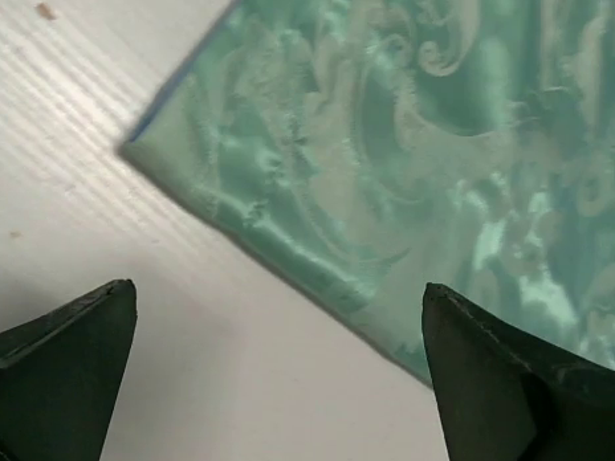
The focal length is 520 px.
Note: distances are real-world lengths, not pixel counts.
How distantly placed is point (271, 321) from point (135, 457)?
8.1cm

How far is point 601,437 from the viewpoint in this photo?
6.2cm

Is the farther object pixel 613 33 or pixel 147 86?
pixel 613 33

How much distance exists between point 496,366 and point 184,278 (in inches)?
5.94

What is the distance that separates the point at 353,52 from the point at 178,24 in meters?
0.090

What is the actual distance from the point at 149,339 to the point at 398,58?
0.616 feet

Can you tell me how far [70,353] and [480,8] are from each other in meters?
0.299

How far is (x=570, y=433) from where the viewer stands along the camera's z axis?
69 mm

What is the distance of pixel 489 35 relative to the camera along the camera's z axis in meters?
0.318

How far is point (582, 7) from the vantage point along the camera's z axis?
0.373m

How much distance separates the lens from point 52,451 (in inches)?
3.92

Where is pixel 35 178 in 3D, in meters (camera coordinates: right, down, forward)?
(-0.097, -0.019, 0.182)

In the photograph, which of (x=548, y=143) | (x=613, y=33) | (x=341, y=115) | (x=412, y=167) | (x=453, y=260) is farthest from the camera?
(x=613, y=33)

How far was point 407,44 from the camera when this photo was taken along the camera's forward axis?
27.9cm

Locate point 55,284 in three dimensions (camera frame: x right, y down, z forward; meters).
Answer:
(-0.093, 0.020, 0.188)

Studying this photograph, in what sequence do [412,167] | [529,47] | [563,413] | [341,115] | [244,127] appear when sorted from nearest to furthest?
[563,413] → [244,127] → [341,115] → [412,167] → [529,47]

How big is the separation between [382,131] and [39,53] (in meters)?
0.163

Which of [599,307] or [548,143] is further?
[599,307]

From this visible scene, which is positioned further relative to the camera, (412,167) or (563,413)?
(412,167)

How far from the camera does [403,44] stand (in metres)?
0.277

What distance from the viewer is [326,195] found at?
255 mm

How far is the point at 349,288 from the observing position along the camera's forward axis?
267 mm

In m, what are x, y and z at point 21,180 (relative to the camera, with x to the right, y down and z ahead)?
(-0.100, -0.017, 0.180)
